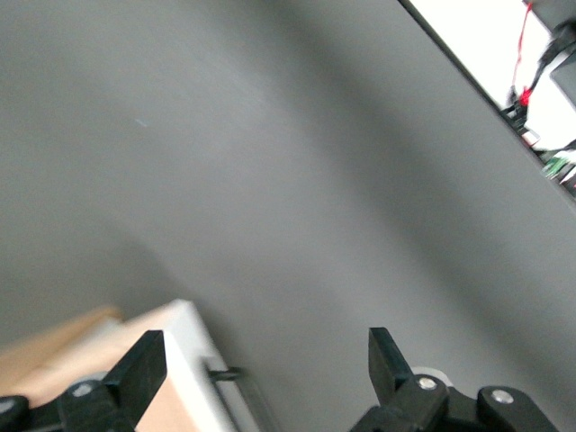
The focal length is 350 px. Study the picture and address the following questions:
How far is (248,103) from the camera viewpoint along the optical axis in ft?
1.503

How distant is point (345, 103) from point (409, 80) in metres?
0.091

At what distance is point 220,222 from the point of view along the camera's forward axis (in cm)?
47.5

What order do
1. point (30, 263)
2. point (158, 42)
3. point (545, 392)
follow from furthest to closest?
1. point (545, 392)
2. point (30, 263)
3. point (158, 42)

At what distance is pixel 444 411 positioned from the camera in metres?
0.096

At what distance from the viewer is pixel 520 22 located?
45.4 cm

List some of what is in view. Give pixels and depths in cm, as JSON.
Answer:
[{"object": "panel", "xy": [193, 355], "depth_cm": 32.8}]

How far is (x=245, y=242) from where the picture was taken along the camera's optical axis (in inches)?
18.84

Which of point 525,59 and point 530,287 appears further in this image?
point 530,287

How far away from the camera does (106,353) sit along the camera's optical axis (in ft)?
1.031

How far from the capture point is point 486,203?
47.9 cm

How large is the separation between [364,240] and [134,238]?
316 mm

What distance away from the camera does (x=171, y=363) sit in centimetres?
30.1

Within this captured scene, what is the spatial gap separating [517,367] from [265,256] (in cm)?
40.5

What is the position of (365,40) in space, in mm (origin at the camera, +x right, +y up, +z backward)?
(98, 234, -452)

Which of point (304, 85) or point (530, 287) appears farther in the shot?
point (530, 287)

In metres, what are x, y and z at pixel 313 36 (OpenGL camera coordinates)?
(0.030, 0.238, -0.450)

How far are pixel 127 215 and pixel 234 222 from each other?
146mm
